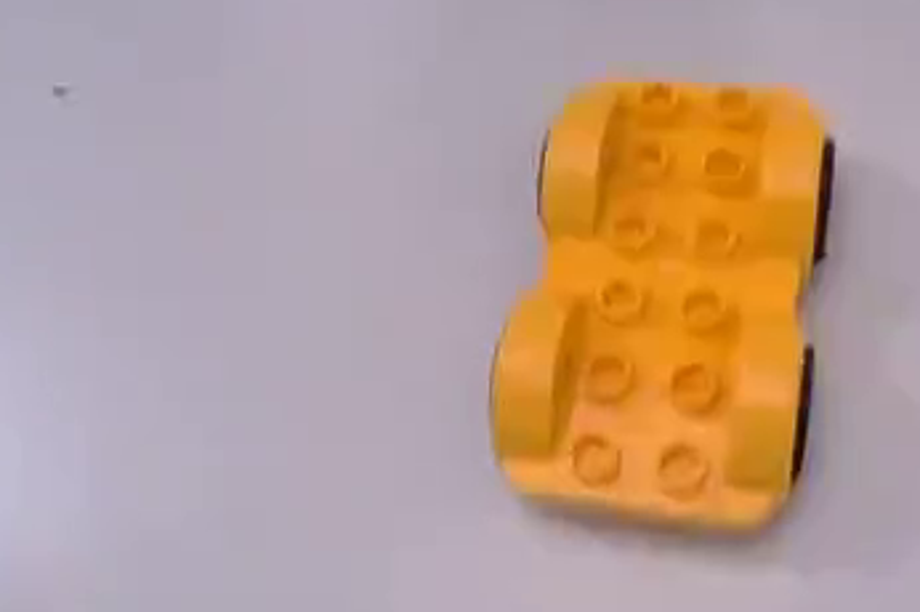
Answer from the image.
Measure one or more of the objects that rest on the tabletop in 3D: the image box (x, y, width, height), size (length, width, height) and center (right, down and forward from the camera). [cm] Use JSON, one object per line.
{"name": "yellow toy car base", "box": [492, 82, 340, 448], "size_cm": [9.4, 5.8, 3.2], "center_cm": [4.3, -0.2, 21.0]}

